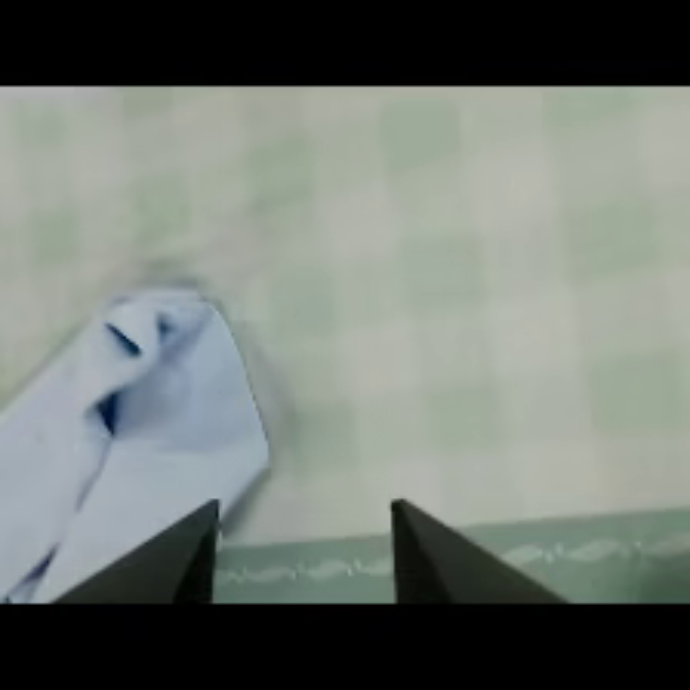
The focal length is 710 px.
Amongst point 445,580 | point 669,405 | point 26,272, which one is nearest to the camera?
point 445,580

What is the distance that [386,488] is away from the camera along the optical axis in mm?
391

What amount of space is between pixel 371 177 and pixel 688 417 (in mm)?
198

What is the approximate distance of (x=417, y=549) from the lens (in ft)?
0.546

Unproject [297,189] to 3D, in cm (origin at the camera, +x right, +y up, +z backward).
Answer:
(-0.1, 10.9, -39.6)

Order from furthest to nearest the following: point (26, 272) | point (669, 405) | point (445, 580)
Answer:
point (26, 272) → point (669, 405) → point (445, 580)

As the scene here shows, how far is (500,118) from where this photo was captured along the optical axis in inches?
13.94

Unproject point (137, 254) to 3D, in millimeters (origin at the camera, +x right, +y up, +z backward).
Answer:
(-101, 80, -438)

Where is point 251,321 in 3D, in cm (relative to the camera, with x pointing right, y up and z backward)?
(-2.8, 3.6, -41.2)

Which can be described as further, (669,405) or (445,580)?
(669,405)

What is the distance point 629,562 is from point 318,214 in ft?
0.792

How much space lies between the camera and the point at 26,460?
1.537ft

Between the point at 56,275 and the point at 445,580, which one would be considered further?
the point at 56,275

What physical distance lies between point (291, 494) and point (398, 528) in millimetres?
234

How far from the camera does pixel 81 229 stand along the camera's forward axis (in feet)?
1.481

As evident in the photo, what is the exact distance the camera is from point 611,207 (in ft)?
1.110

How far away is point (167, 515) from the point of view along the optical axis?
436 mm

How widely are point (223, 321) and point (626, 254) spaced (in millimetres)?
216

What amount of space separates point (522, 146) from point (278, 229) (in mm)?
136

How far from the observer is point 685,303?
330mm

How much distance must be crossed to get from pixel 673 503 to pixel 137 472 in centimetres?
29.8

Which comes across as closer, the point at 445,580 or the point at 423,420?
the point at 445,580

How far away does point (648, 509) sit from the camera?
1.129ft
